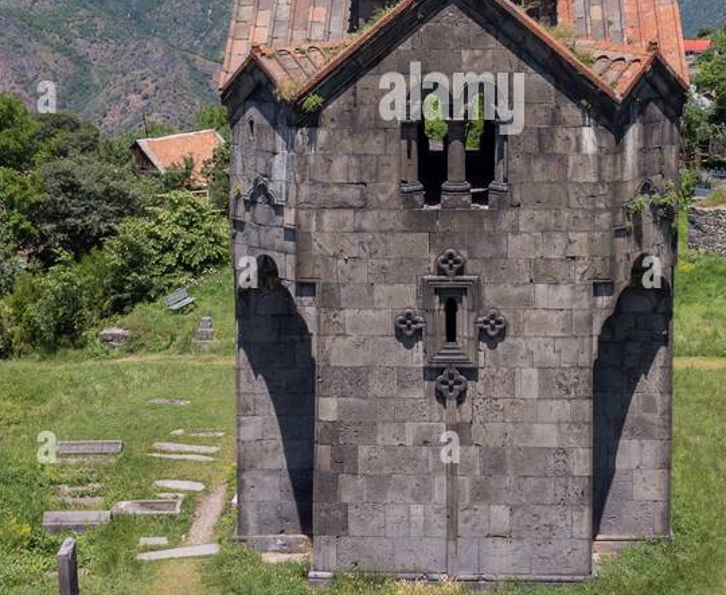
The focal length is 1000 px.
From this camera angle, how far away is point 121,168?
5002 centimetres

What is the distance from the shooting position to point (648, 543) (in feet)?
60.4

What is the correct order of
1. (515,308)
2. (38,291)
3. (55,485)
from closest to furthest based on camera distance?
(515,308)
(55,485)
(38,291)

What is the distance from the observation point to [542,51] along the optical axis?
15354 mm

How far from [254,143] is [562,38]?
5582 mm

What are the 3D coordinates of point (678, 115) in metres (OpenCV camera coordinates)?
(5.46, -3.14, 16.70)

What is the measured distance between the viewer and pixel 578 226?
15.9m

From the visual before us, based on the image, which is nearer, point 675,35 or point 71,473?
point 675,35

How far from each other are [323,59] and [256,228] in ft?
10.3

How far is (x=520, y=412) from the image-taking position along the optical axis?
1664 cm

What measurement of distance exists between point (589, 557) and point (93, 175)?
3671 centimetres

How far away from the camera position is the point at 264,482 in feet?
63.0

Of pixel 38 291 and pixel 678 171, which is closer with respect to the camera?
pixel 678 171

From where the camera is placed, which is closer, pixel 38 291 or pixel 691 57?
pixel 38 291

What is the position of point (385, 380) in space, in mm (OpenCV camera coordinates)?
(395, 1310, 16785)

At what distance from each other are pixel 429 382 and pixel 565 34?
6314 mm

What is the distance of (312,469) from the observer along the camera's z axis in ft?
62.2

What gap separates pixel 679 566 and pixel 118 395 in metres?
17.4

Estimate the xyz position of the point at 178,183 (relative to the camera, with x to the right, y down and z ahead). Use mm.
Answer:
(-9459, -5976, 52411)

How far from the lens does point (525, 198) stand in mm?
15917

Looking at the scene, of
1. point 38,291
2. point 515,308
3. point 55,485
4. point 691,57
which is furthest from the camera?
point 691,57

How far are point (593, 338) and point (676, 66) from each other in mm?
4847

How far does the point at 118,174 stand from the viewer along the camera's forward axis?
49626 mm
